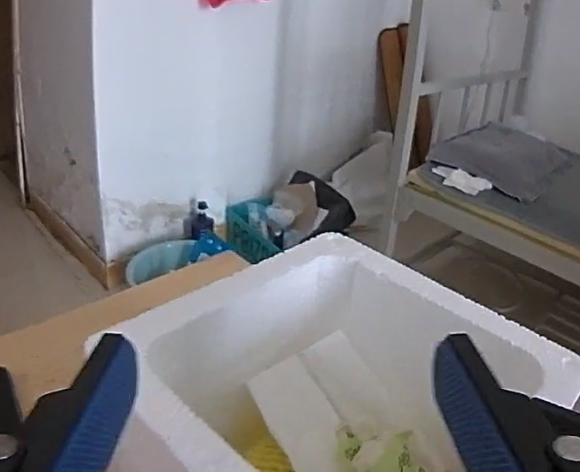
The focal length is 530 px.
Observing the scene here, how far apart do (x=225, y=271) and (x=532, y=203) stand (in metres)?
1.198

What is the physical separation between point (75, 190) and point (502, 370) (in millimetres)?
1740

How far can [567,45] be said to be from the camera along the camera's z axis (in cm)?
188.5

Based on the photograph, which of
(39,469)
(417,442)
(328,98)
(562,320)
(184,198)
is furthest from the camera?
(328,98)

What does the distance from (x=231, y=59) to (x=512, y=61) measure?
1.242 m

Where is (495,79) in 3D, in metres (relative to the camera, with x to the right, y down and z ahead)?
(0.798, -0.595, 1.863)

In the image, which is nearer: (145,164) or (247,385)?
(247,385)

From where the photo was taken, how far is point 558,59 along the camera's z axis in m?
1.935

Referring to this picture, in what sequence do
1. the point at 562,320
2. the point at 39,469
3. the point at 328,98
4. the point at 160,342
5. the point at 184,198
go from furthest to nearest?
the point at 328,98
the point at 184,198
the point at 562,320
the point at 160,342
the point at 39,469

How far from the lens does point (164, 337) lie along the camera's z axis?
23.8 centimetres

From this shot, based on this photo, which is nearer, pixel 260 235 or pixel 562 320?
pixel 562 320

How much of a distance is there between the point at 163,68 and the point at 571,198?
1369mm

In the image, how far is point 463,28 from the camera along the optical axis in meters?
2.185

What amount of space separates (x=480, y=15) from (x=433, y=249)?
109.6cm

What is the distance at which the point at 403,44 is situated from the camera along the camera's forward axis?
2.335 m

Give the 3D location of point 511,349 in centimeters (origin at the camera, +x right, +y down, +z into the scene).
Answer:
(11.1, 5.8, 24.5)

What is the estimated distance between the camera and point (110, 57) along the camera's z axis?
56.05 inches

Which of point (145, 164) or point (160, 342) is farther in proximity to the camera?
point (145, 164)

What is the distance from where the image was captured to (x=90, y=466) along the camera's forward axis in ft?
0.292

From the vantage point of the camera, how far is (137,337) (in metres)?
0.232

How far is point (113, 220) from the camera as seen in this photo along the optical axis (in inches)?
65.86

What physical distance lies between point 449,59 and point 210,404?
2.342 m

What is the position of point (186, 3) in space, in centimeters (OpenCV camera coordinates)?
(-32.6, -72.2, 151.3)
